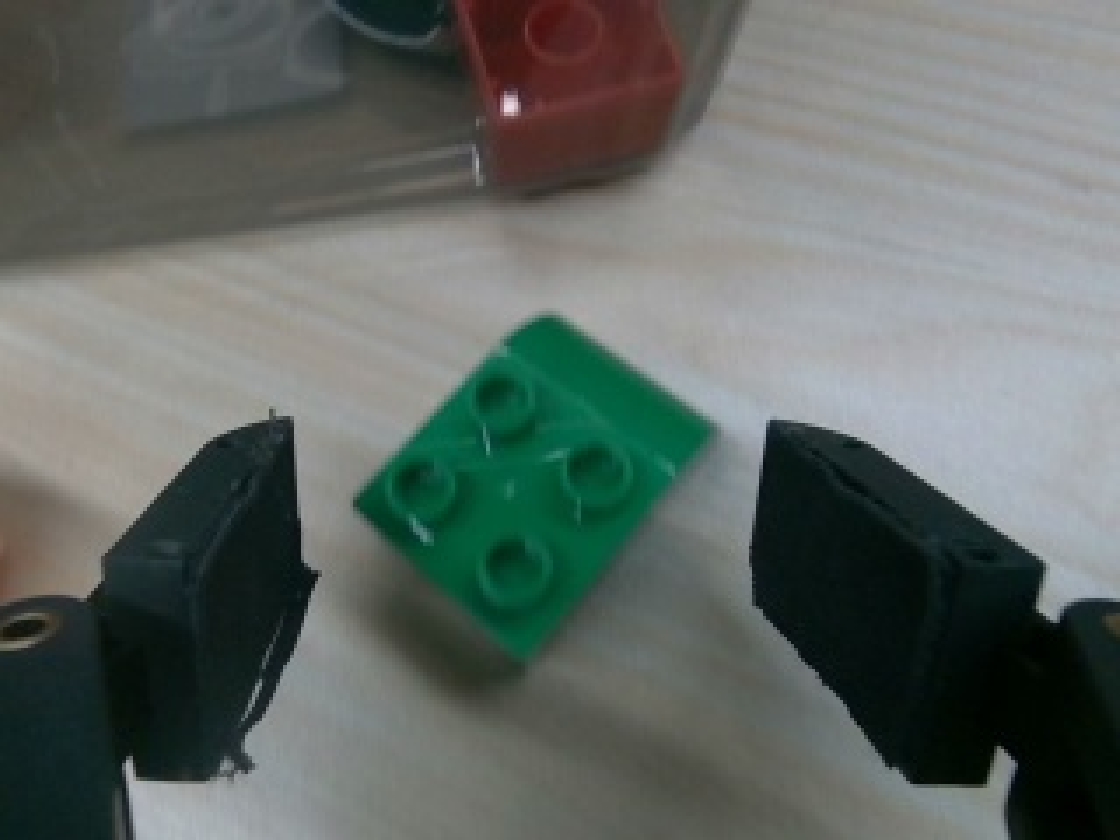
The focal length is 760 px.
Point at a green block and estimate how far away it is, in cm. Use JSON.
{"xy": [509, 498], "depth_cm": 11.1}
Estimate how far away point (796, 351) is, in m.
0.127
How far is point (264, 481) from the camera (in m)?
0.081
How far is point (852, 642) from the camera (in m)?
0.076
